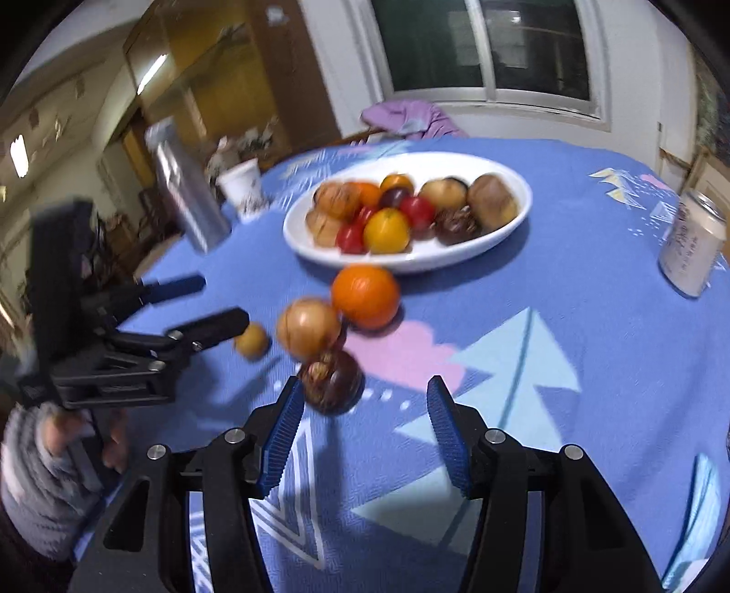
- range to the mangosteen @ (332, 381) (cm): 15
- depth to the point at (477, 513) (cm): 10
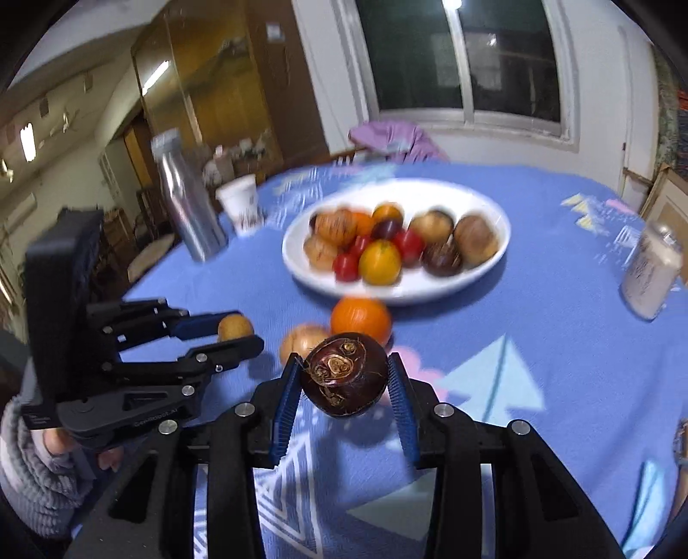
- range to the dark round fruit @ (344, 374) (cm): 11
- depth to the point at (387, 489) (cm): 13
